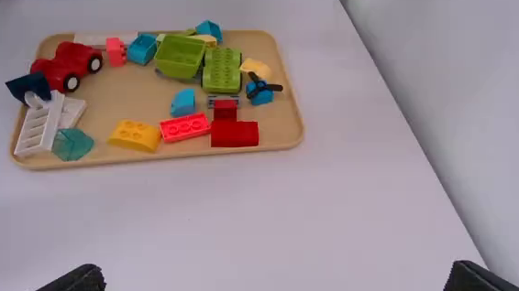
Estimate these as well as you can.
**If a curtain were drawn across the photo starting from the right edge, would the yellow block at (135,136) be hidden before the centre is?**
no

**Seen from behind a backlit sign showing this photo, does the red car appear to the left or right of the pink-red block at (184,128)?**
right

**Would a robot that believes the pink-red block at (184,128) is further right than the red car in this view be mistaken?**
no

